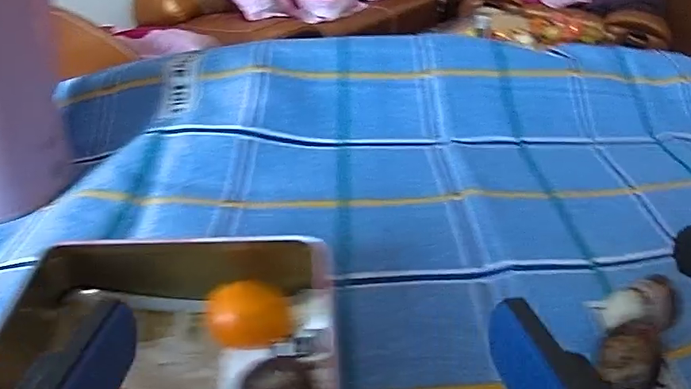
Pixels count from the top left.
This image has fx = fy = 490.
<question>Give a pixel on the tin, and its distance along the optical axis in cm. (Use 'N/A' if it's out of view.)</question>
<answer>(173, 255), 23 centimeters</answer>
